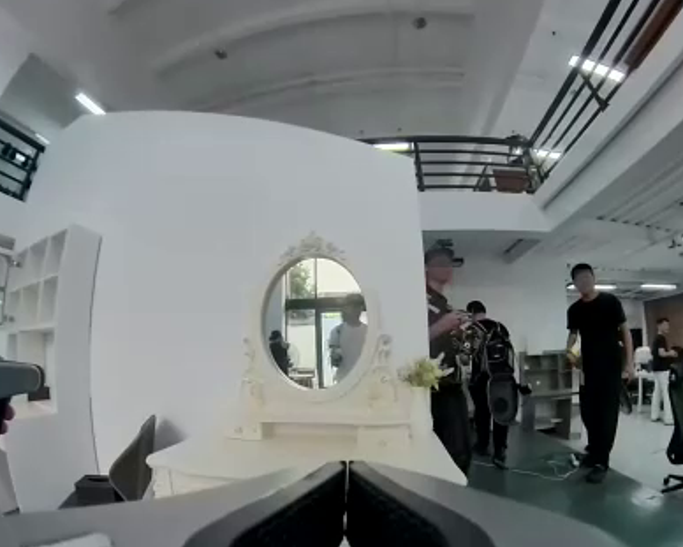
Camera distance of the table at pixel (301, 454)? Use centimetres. 76.0 centimetres from the camera.
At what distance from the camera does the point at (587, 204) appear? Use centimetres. It's about 217.9 centimetres away.
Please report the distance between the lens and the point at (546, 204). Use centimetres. Depth: 279.4 centimetres.
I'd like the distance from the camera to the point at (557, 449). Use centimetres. Roughly 226.7 centimetres.
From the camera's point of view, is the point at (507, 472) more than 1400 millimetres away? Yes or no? Yes
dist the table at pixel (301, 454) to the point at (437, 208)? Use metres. Approximately 3.020 metres.
